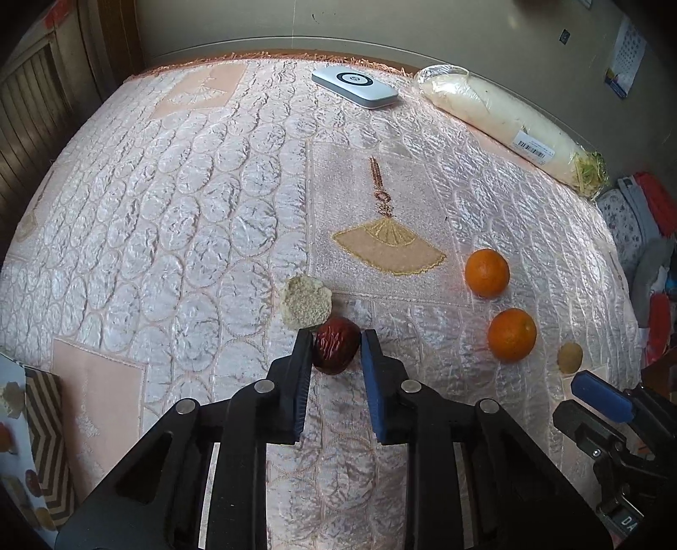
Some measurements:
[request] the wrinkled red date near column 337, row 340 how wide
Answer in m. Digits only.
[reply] 0.020
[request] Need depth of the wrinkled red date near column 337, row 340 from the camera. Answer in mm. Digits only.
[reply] 117
